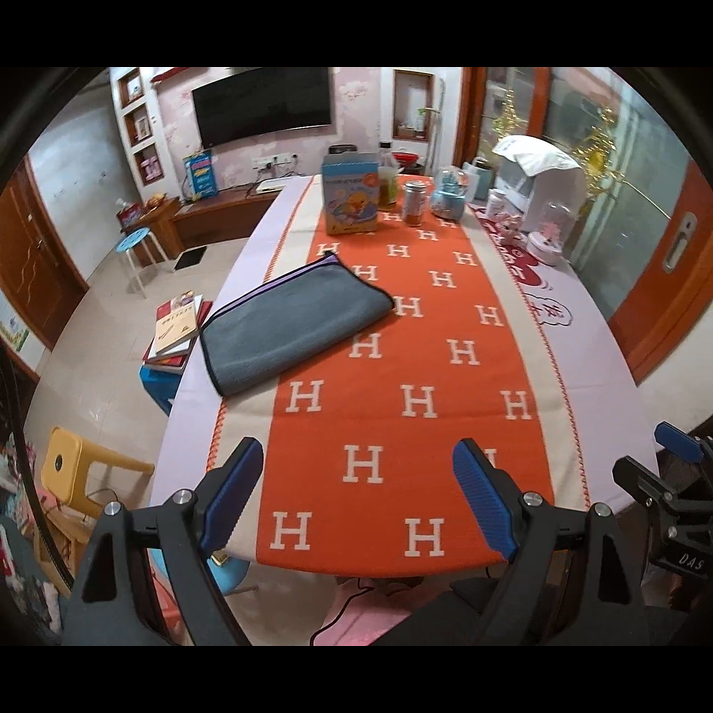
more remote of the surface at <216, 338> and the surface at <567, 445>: the surface at <216, 338>
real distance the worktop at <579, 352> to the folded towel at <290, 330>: 53.4 cm
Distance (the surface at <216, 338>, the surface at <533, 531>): 46.0 cm
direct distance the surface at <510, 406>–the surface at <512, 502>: 32.7 cm
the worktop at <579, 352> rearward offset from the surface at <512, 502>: 33.0 cm
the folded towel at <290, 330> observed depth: 40.8 cm
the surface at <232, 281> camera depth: 50.6 cm
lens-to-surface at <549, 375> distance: 37.2 cm
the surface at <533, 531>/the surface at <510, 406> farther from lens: the surface at <510, 406>
